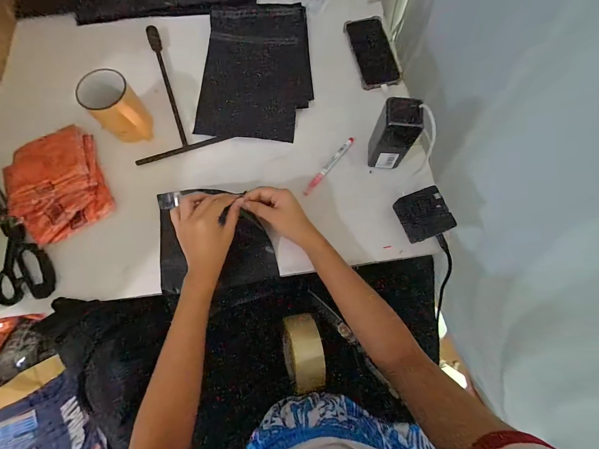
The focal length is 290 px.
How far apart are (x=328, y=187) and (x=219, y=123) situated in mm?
239

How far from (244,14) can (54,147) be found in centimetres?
45.0

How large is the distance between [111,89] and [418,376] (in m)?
0.62

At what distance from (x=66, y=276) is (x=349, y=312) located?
451 mm

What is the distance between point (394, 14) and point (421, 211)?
25.36 inches

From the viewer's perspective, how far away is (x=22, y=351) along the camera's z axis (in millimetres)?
711

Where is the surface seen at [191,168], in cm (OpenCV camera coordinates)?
(-19.2, -10.0, 52.0)

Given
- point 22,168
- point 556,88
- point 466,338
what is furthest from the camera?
point 466,338

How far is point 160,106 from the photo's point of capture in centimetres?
56.5

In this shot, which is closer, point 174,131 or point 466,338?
point 174,131

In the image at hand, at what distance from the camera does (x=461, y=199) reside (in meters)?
0.76

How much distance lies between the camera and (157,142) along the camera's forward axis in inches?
21.30

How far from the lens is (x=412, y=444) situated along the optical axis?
0.42 meters

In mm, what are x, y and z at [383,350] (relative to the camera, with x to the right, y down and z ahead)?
(115, 173, 400)

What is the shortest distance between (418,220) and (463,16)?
62.1cm

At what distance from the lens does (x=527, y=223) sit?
54.7cm

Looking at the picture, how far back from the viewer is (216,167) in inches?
20.66

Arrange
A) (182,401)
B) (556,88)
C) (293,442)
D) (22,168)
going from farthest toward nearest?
(22,168) > (556,88) > (293,442) > (182,401)

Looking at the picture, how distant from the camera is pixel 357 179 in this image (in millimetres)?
520

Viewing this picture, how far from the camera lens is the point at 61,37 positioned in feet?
2.09

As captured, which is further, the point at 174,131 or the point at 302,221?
the point at 174,131

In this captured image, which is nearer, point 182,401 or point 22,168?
point 182,401

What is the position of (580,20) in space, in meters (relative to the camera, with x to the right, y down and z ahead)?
(0.413, -0.300, 0.431)
